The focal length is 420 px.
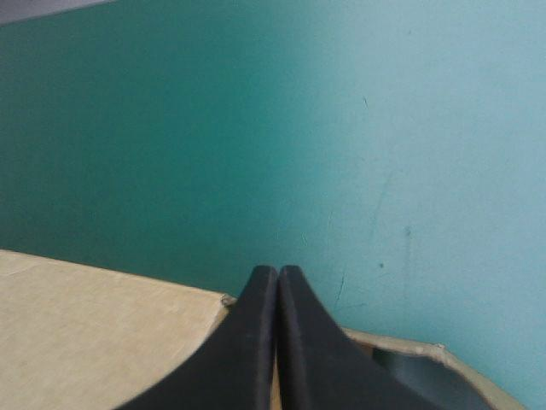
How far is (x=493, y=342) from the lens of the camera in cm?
32.3

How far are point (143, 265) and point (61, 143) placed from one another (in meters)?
0.229

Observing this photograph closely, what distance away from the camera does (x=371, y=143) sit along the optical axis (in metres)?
0.412

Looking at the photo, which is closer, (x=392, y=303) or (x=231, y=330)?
(x=231, y=330)

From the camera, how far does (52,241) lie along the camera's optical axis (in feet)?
1.702

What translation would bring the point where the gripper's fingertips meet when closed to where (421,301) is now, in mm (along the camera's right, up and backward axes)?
(122, -63, -228)

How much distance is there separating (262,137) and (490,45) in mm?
239

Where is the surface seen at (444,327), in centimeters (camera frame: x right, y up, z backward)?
(13.7, -11.3, -33.8)

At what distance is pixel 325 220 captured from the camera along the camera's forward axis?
0.402 m

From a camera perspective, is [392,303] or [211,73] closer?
[392,303]

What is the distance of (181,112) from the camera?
20.22 inches

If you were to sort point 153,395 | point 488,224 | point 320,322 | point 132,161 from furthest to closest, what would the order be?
1. point 132,161
2. point 488,224
3. point 320,322
4. point 153,395

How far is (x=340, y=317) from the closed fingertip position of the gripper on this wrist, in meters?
0.266

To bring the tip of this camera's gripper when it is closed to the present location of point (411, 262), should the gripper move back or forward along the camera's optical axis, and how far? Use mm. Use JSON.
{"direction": "forward", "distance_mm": 240}

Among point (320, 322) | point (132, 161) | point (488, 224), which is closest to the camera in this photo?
point (320, 322)

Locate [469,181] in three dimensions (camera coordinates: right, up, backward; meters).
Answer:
(0.171, 0.003, -0.367)

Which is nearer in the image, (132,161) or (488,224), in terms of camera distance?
(488,224)

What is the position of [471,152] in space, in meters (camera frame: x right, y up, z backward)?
(0.176, 0.029, -0.375)

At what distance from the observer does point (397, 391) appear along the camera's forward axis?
0.064 m

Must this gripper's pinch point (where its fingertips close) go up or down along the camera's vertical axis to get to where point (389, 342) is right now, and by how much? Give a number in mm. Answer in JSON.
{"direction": "down", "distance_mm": 96}

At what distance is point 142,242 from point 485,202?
34.7cm

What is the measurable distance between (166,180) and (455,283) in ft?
1.041

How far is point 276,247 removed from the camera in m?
0.412

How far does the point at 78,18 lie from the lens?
2.115 feet

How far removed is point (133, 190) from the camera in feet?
1.639

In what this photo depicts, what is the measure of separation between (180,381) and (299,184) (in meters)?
0.363

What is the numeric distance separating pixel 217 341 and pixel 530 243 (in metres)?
0.333
